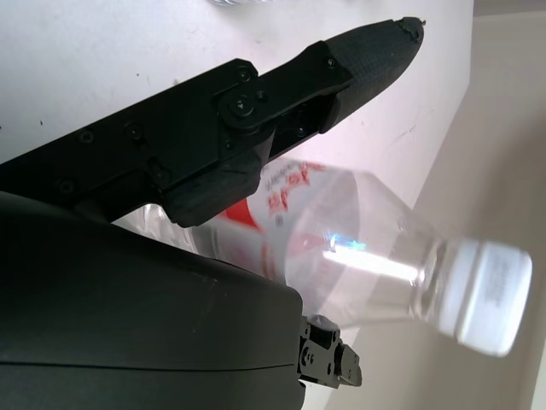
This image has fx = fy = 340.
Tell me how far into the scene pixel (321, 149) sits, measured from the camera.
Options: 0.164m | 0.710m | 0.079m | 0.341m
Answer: 0.341m
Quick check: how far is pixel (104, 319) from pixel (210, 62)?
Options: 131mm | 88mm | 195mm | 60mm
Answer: 195mm
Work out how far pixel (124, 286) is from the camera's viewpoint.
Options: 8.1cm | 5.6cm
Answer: 5.6cm
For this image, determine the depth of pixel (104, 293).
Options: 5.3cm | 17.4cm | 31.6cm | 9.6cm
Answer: 5.3cm
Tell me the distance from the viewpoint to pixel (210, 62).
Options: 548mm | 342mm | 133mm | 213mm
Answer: 213mm
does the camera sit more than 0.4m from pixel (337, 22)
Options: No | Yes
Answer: No
